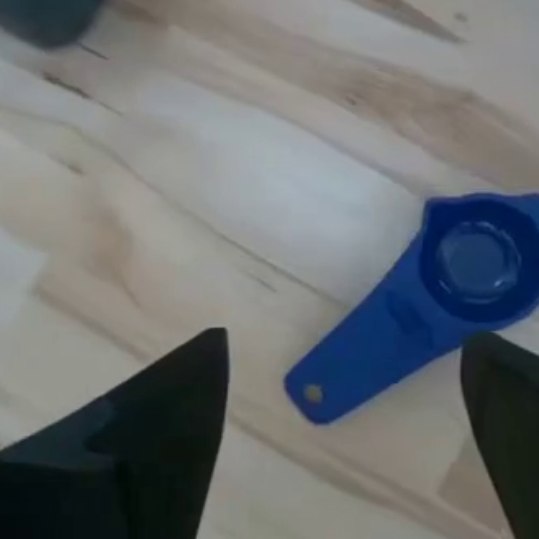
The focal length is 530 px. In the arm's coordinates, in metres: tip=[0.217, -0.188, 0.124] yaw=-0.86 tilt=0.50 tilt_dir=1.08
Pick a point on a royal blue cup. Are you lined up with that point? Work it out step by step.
Royal blue cup: pixel (439, 300)
Going straight down, the gripper lands at: (377, 340)
Error right in the picture ≈ 0.025 m
Error up in the picture ≈ 0.015 m
Picture right, in the arm's axes = (cos(yaw), sin(yaw)) = (cos(-0.86), sin(-0.86)) = (0.652, -0.758)
Picture up, in the arm's axes = (-sin(yaw), cos(yaw)) = (0.758, 0.652)
Move = error right · picture right + error up · picture up = 0.025 · (0.652, -0.758) + 0.015 · (0.758, 0.652) = (0.028, -0.009) m
Target = tip + move = (0.217, -0.188) + (0.028, -0.009) = (0.245, -0.197) m
Length of the move = √(0.028² + (-0.009)²) = 0.029 m
Lined up (within 0.02 m)? 0.029 ≥ 0.02, so no
